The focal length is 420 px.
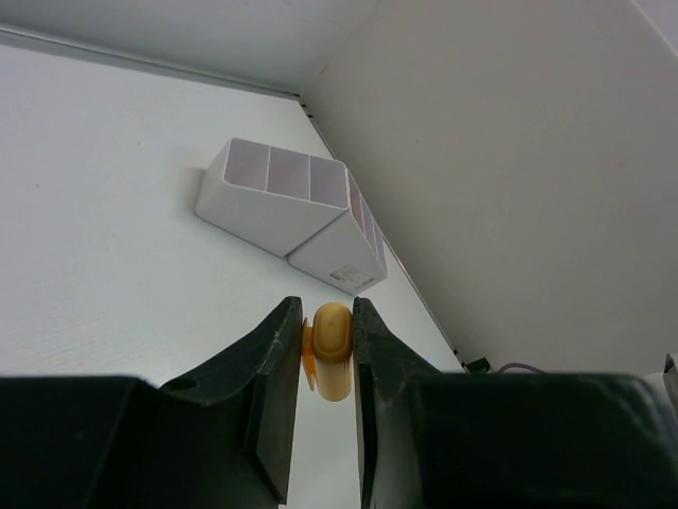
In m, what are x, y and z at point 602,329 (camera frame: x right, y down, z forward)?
(0.472, 0.126, 0.743)

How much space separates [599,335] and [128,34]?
0.922 meters

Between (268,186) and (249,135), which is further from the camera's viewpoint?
(249,135)

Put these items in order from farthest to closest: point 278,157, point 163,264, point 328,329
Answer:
point 278,157 > point 163,264 > point 328,329

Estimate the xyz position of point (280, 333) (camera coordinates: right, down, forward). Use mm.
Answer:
(-16, 19, 107)

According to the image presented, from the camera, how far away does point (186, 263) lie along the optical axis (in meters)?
0.474

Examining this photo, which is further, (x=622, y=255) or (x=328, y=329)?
(x=622, y=255)

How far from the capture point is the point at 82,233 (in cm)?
40.2

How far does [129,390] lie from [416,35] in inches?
35.65

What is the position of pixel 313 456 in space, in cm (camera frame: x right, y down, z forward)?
(-3.3, 22.1, 46.3)

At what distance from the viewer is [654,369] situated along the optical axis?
713 mm

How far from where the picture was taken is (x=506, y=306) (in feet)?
2.711

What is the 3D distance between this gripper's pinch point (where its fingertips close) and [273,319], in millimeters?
33

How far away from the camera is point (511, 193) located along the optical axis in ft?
2.551

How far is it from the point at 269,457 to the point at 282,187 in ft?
1.619

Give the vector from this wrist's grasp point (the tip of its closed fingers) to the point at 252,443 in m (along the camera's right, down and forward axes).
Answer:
(-0.011, 0.018, -0.073)

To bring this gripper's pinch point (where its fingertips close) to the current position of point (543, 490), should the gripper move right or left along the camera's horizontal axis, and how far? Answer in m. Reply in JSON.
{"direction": "right", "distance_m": 0.020}

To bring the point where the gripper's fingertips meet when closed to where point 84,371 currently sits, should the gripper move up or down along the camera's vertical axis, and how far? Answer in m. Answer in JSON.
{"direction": "down", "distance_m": 0.078}

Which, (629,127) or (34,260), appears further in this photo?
(629,127)

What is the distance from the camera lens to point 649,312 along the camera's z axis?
27.52 inches

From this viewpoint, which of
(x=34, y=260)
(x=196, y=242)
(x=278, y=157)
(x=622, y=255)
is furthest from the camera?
(x=622, y=255)

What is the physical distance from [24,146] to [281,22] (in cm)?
50.8

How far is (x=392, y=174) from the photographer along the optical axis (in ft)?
2.941

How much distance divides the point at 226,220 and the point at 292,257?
112mm

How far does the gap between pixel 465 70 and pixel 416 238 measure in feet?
1.117

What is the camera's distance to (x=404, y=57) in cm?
82.9

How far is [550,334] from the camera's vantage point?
31.27 inches
